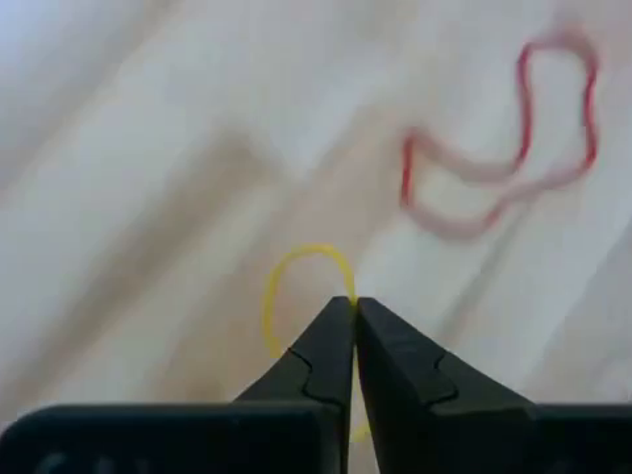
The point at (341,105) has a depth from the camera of 0.198m.
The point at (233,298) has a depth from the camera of 0.188m.
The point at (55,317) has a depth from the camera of 0.180m.
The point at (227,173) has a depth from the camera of 0.191m.
